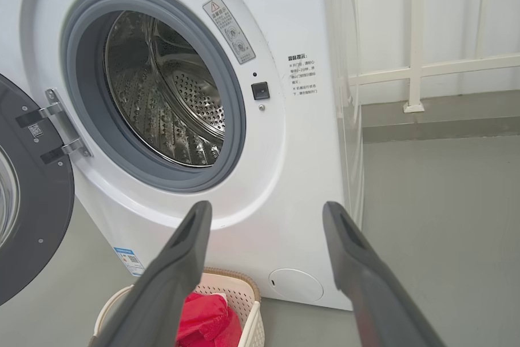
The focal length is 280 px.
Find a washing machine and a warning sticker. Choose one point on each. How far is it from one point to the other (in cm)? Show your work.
Washing machine: at (165, 99), depth ≈ 74.7 cm
Warning sticker: at (214, 7), depth ≈ 32.7 cm
Difference across the image ≈ 19.6 cm
Depth difference = 74.7 - 32.7 = 42.0 cm
Straight-line distance = √(difference across the image² + depth difference²) = √(19.6² + 42.0²) = 46.3 cm
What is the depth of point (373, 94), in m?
1.079
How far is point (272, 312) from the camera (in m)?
0.571
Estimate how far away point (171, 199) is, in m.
0.545
